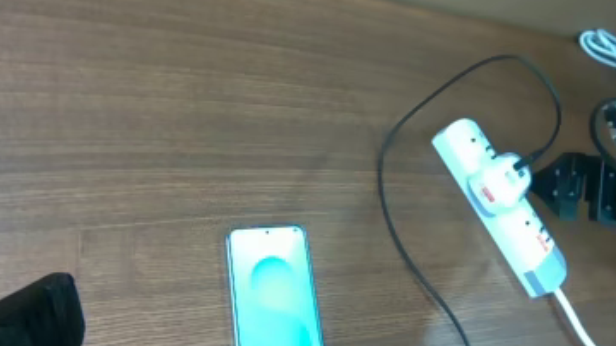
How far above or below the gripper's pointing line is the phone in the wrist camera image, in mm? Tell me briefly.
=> I'd say 272 millimetres down.
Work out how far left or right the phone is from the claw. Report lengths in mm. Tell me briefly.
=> Maybe 62 millimetres to the left.
